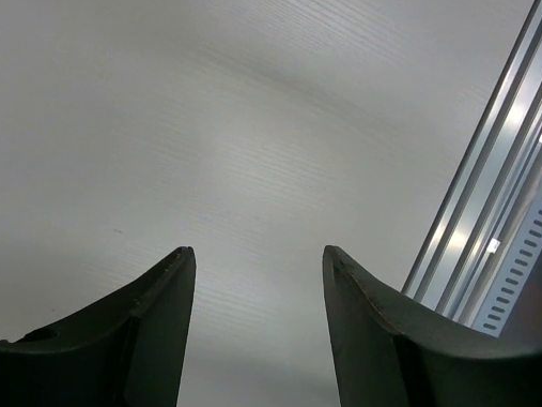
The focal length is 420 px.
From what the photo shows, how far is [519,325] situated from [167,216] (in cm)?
39.2

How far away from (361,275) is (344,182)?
0.267 metres

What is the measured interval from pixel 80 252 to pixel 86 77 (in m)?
0.137

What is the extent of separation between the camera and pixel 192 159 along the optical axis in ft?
1.113

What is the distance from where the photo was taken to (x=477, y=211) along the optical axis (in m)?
0.416

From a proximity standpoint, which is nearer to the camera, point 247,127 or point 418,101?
point 247,127

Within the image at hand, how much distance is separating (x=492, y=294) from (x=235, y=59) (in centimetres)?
34.9

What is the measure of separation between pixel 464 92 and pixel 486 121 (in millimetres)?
38

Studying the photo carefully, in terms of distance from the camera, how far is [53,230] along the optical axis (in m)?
0.324

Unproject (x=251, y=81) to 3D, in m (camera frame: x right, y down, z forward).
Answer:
(-0.016, -0.098, 0.337)

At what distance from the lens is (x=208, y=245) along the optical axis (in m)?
0.358

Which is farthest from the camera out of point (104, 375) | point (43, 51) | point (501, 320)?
point (501, 320)

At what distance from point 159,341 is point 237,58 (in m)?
0.274

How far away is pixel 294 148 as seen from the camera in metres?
0.358

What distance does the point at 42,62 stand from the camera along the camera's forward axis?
0.297 metres

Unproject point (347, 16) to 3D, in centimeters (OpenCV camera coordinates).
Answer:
(6.3, -15.4, 34.5)

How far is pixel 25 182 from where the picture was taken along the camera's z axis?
0.312 m

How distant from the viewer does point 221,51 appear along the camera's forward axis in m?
0.327

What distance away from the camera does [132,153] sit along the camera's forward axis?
327mm

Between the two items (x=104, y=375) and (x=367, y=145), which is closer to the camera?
(x=104, y=375)

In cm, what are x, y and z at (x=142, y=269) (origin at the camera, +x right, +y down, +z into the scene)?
(-10.9, 5.6, 34.9)

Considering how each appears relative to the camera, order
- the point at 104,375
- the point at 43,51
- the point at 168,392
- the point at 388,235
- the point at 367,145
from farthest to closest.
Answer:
the point at 388,235 → the point at 367,145 → the point at 43,51 → the point at 168,392 → the point at 104,375
